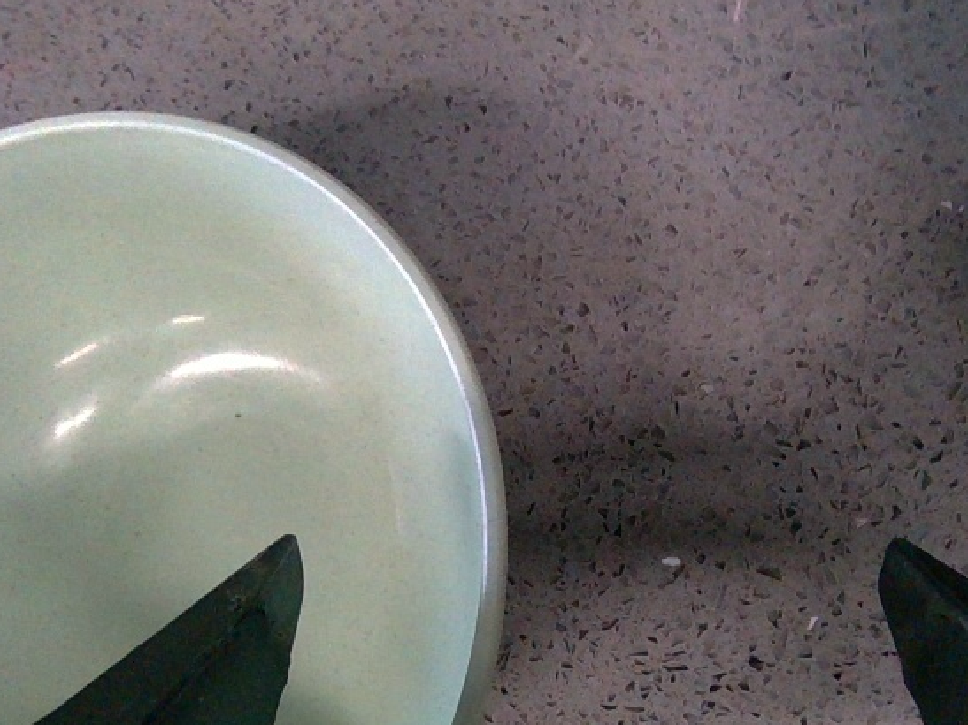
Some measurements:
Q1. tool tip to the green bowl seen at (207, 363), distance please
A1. About 9.1 centimeters from the green bowl seen at (207, 363).

